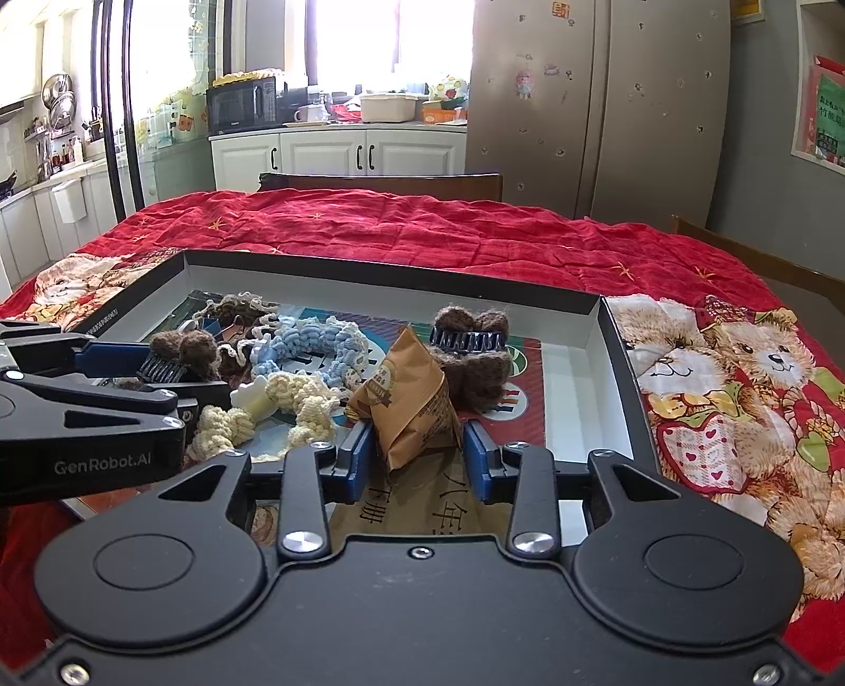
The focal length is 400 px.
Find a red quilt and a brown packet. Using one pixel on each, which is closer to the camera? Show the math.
Red quilt: pixel (494, 239), depth ≈ 41.4 cm
Brown packet: pixel (409, 408), depth ≈ 12.9 cm
Compare the depths: 12.9 < 41.4
Answer: brown packet
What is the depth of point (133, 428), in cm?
8.9
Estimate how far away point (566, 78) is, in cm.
99.2
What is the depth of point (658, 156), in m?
1.045
